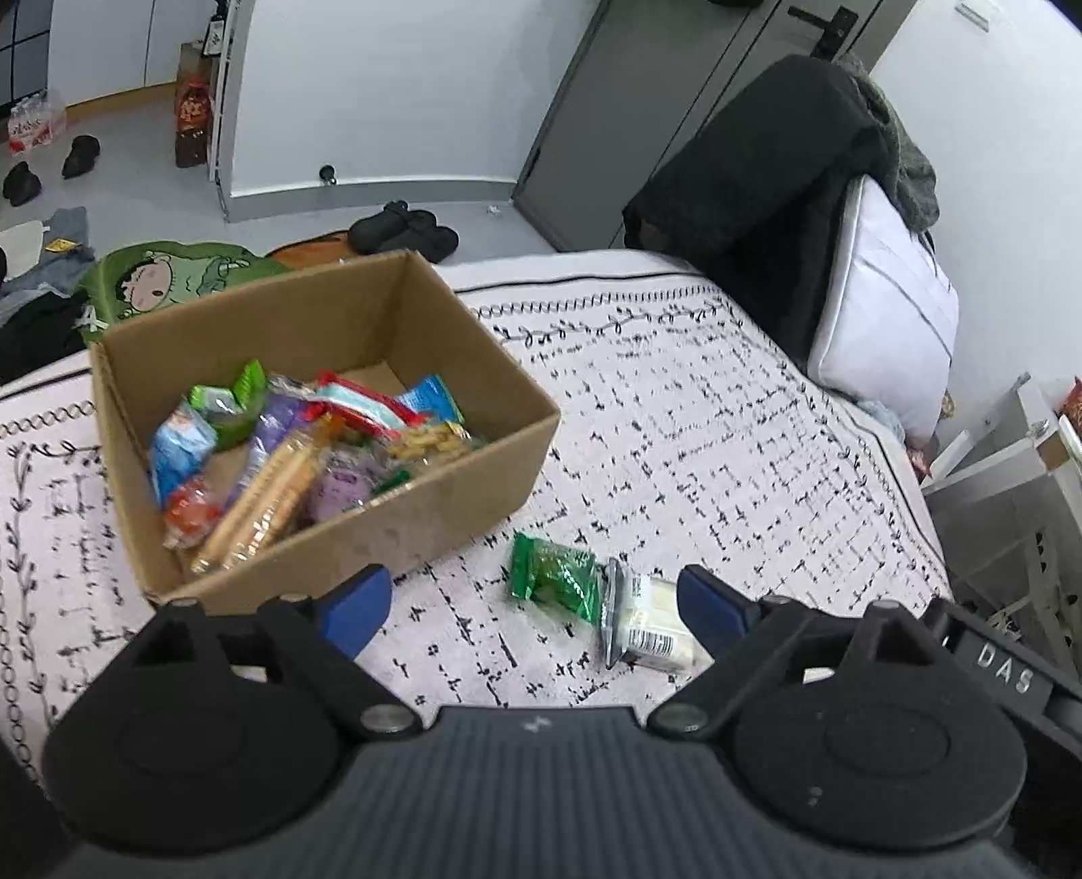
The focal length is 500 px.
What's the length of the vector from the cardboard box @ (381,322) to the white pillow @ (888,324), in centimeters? ~58.7 centimeters
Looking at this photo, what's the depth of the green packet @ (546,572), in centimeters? ~27.1 centimeters
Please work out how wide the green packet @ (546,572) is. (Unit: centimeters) ~3.3 centimeters
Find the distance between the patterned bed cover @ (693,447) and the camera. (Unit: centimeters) ~40.3 centimeters
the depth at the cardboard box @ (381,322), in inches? ~12.5 inches
